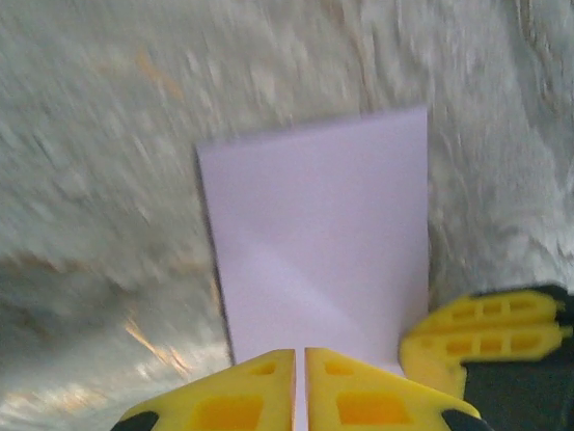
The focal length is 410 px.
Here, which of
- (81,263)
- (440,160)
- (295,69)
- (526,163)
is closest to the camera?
(81,263)

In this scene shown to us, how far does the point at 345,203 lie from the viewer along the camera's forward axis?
144mm

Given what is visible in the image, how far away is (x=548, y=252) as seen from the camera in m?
0.26

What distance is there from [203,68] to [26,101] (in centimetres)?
4.2

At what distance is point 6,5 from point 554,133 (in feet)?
0.84

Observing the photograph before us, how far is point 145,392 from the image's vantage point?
0.372ft

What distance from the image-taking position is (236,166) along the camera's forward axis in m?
0.12

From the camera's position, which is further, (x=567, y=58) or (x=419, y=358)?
(x=567, y=58)

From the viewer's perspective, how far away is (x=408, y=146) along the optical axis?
15.8cm

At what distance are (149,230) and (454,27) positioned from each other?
14.1 centimetres

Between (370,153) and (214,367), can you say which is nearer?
(214,367)

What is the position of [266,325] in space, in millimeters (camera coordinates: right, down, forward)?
(-7, 36, 134)

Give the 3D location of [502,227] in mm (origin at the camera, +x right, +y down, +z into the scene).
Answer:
(115, 7, 214)

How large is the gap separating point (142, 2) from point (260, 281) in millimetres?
82

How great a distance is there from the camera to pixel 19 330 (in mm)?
93

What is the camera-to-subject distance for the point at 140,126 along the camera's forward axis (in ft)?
0.33

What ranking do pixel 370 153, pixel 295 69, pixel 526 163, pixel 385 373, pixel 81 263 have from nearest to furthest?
pixel 385 373 → pixel 81 263 → pixel 295 69 → pixel 370 153 → pixel 526 163

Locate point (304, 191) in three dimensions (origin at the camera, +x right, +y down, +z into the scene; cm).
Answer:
(0.6, -0.8, 13.3)

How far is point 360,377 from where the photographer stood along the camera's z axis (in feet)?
0.24

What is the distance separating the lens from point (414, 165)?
0.16 m

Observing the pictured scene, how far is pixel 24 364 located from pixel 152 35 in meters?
0.08

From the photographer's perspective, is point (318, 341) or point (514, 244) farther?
point (514, 244)

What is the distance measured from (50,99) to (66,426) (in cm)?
8.0
